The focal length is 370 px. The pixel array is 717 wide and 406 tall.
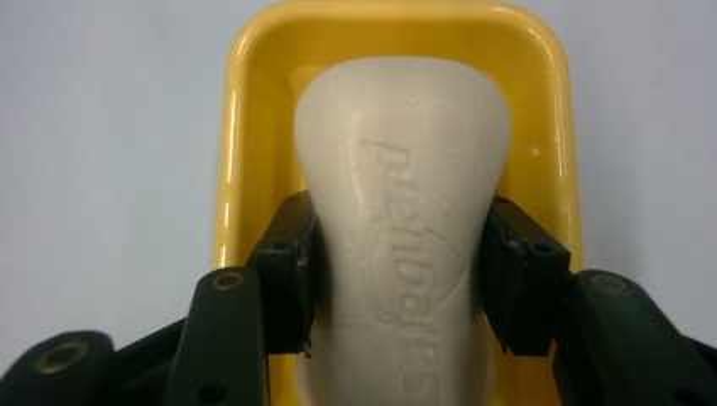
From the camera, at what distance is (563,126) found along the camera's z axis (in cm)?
9.5

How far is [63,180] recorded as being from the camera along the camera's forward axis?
0.131 metres

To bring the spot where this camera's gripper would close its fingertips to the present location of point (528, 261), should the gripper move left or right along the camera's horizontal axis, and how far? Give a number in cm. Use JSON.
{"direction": "right", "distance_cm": 2.2}

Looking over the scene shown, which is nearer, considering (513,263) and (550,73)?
(513,263)

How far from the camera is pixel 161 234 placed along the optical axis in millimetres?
128

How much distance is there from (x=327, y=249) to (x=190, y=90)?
99 mm

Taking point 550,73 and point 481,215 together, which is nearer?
point 481,215

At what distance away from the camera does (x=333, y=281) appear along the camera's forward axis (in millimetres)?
71

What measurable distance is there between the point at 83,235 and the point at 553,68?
159 mm

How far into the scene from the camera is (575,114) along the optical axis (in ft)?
0.441

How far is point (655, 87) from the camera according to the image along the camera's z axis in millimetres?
136

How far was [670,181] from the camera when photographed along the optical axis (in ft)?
0.429

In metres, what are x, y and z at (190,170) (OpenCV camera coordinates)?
(-0.060, -0.012, 0.131)

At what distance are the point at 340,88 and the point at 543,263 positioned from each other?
0.049m

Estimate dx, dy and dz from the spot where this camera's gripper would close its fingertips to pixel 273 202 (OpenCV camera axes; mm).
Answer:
(-33, -7, -8)

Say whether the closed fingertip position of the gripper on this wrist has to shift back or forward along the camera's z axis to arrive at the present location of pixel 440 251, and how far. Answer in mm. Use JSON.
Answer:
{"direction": "back", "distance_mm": 44}

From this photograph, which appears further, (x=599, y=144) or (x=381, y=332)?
(x=599, y=144)

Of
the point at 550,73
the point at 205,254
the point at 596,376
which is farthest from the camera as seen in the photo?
the point at 205,254

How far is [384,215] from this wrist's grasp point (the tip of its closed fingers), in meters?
0.046

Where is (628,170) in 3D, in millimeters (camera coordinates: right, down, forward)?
(97, -12, 131)

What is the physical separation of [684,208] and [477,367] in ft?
0.361

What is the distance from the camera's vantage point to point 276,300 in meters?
0.068

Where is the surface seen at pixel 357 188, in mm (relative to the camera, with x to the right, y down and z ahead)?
(0, -3, 67)

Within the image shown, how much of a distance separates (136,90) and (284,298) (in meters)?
0.114

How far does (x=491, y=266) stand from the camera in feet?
0.245

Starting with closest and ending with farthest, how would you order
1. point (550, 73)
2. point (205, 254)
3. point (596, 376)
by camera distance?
point (596, 376)
point (550, 73)
point (205, 254)
